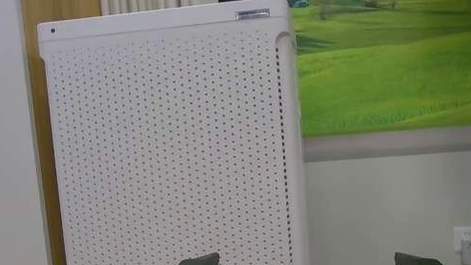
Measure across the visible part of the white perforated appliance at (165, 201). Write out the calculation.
Actual size ≈ 56.1 cm
Edges: (62, 214), (302, 186)
Size in the image = sqrt((302 - 62)^2 + (214 - 186)^2) = 242 px
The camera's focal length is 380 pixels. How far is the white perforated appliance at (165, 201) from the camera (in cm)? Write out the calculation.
Distance from the camera = focal length * actual size / size in the image = 380 * 56.1 / 242 = 88.1 cm
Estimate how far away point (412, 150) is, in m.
1.275
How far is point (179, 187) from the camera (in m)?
0.825
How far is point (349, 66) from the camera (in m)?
1.272
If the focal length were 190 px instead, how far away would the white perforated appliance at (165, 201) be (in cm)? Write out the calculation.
Distance from the camera = focal length * actual size / size in the image = 190 * 56.1 / 242 = 44.0 cm
